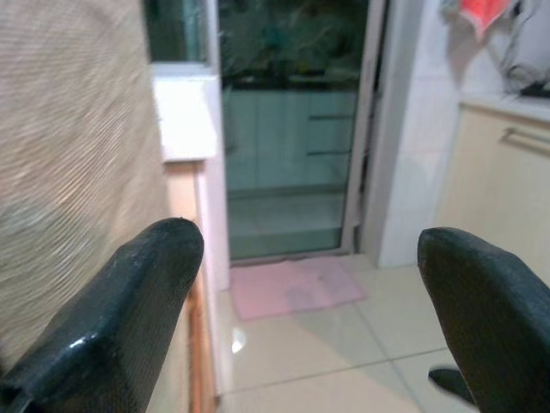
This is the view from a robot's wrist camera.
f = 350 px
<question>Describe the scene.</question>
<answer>Two dark gripper fingers frame a blurry indoor view with a light tiled floor and a pink mat in front of a glass door. A beige textured surface fills the left side, and a pale cabinet with a metal handle stands on the right. Cabinets can be seen through the glass.</answer>
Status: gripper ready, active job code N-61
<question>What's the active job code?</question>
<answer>The active job code is N-61.</answer>
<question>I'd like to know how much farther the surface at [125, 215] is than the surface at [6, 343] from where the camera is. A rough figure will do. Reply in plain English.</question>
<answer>Close to 3 in.</answer>
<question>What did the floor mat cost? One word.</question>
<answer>Unknown</answer>
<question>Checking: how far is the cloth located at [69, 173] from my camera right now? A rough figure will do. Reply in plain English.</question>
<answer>Around 4 in.</answer>
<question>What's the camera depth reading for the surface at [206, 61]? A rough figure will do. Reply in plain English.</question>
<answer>It's about 42 in away.</answer>
